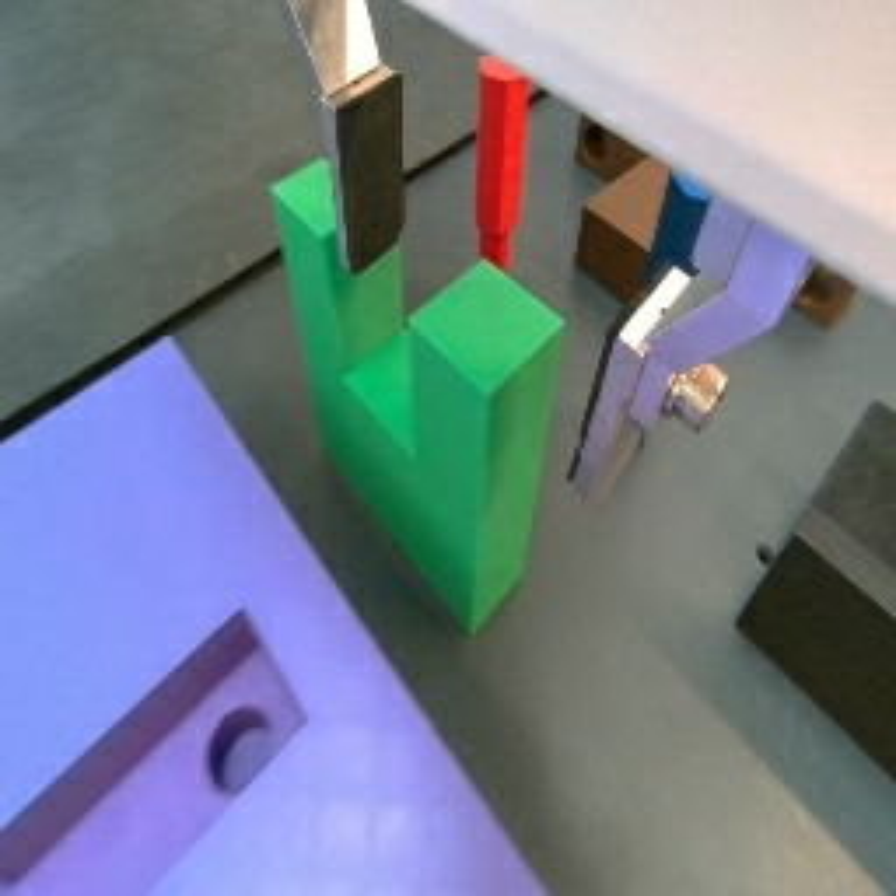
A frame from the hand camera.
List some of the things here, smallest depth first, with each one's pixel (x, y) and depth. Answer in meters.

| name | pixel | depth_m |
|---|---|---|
| green U-shaped block | [439, 418] | 0.158 |
| purple plastic block | [155, 586] | 0.161 |
| black block | [824, 614] | 0.178 |
| red plastic peg | [502, 89] | 0.221 |
| brown block | [617, 225] | 0.291 |
| brown block | [824, 295] | 0.294 |
| brown block | [603, 152] | 0.374 |

